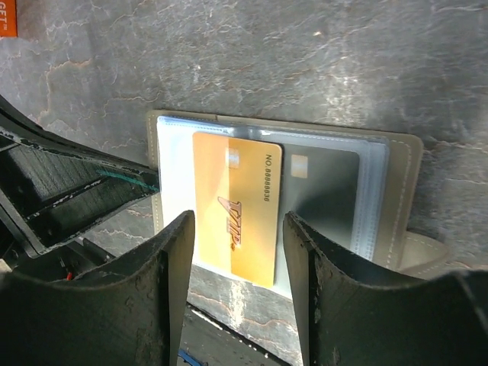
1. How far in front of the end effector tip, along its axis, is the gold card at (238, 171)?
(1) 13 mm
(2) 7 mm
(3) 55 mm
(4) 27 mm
4
